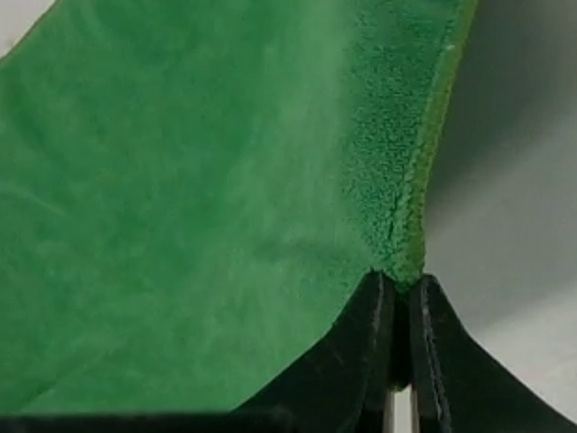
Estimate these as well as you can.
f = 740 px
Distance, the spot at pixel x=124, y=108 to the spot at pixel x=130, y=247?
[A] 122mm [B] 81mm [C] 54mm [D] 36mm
B
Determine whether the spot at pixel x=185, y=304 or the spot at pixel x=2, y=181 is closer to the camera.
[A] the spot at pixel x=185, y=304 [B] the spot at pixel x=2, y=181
A
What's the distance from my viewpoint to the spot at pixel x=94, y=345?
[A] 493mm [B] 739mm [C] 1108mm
A
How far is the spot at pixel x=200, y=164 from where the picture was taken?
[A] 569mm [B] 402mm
B
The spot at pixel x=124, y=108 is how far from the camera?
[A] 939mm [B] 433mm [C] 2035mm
B
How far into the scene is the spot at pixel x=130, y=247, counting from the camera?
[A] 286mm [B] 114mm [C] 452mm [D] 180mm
C
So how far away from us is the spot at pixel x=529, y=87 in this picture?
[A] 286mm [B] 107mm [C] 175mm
A
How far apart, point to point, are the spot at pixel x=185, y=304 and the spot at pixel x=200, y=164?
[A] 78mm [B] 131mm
A
